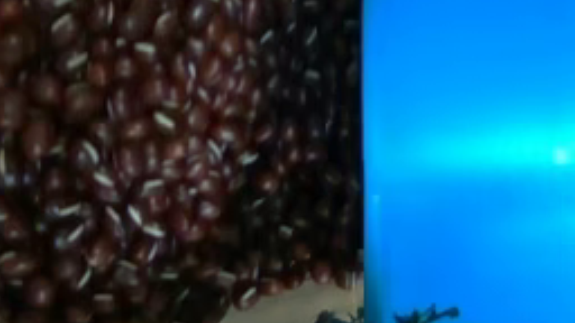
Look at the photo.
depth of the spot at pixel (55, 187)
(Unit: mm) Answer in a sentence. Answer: Looking through the camera, the spot at pixel (55, 187) is about 155 mm away.
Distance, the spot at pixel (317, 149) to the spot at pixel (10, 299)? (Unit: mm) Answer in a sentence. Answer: The straight-line distance between the spot at pixel (317, 149) and the spot at pixel (10, 299) is 72 mm.
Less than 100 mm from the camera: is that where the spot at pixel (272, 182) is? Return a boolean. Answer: false
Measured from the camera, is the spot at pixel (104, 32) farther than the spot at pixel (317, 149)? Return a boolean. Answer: false
